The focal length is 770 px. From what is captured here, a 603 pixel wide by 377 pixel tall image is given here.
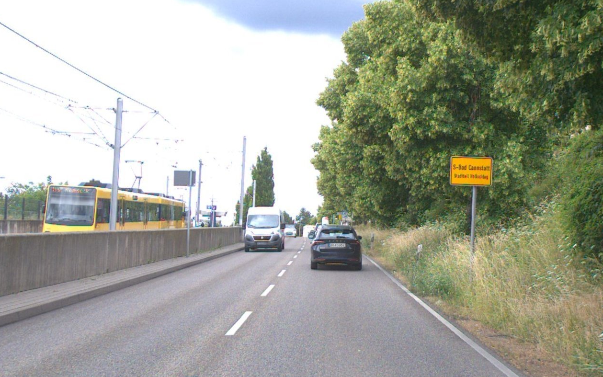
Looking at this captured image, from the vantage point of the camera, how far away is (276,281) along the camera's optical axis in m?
20.5

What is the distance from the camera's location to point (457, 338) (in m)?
10.6

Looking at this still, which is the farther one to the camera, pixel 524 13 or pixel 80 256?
pixel 80 256

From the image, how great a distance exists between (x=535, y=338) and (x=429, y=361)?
2649mm

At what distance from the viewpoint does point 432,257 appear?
21.7 m

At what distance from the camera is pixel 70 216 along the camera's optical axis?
39.1 metres

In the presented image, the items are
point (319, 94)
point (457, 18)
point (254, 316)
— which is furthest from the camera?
point (319, 94)

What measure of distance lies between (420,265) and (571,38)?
42.7 ft

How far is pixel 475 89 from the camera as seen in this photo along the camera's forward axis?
22.8 metres

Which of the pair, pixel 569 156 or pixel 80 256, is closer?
pixel 569 156

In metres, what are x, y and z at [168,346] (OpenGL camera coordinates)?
(-1.67, -1.89, -9.74)

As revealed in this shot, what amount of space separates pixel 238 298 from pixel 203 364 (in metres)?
7.60

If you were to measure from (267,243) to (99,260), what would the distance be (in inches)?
932

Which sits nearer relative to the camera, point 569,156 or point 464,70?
point 569,156

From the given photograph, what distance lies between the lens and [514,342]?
10.3 m

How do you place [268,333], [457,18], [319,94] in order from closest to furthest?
[457,18] < [268,333] < [319,94]

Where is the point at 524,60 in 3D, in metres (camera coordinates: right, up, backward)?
(3.10, 1.69, -10.66)

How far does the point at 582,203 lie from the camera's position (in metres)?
14.7

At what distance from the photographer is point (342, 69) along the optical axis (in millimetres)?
40816

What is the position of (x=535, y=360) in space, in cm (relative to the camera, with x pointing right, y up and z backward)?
(278, -195, -899)

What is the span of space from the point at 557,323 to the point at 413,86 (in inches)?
479

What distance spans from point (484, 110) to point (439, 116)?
543 centimetres

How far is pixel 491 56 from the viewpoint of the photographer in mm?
10585
